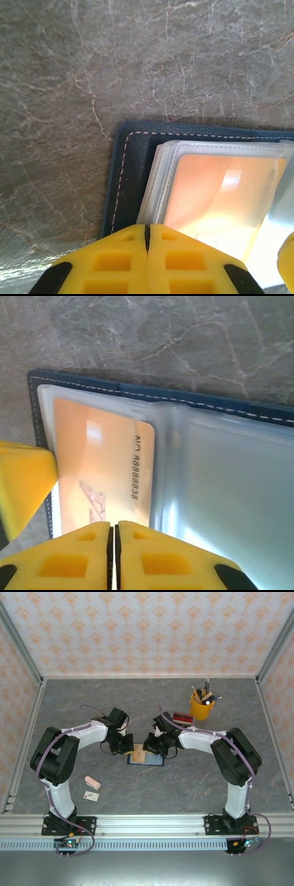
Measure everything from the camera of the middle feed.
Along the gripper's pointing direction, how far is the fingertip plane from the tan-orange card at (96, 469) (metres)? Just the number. 0.028
